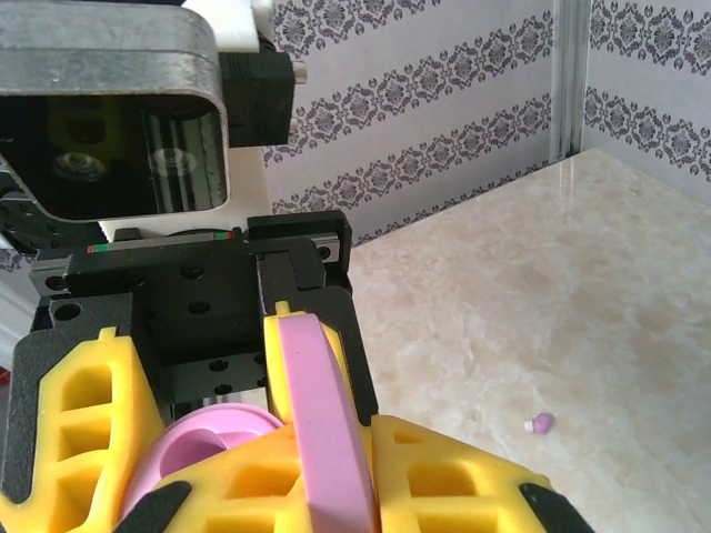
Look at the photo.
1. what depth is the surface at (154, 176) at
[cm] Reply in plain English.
Seen from the camera, the surface at (154, 176) lies at a depth of 9.5 cm.
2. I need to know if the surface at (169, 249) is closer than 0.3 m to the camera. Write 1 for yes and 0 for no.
1
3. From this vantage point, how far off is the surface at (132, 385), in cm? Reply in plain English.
From the lens, the surface at (132, 385) is about 10.3 cm away.
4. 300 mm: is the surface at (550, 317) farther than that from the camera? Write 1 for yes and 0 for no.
1
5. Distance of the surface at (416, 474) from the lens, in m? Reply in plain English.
The distance between the lens and the surface at (416, 474) is 0.070 m.
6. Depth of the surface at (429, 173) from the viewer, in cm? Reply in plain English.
Looking through the camera, the surface at (429, 173) is about 79.8 cm away.
